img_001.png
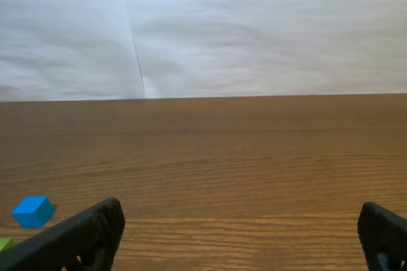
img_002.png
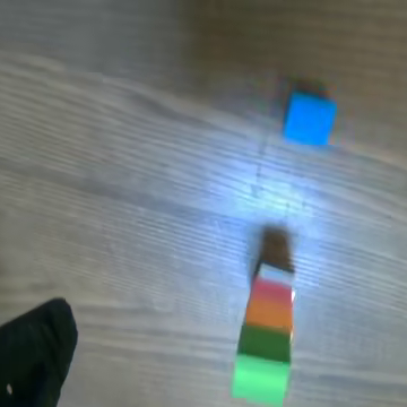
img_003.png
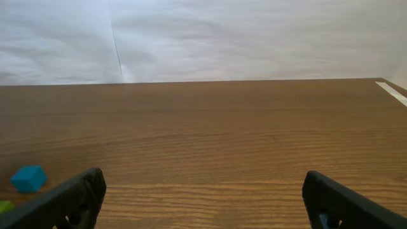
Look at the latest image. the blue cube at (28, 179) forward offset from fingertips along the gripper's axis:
5 in
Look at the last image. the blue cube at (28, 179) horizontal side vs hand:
left
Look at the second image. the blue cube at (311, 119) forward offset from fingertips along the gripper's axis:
5 in
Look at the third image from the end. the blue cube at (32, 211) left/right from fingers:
10 in left
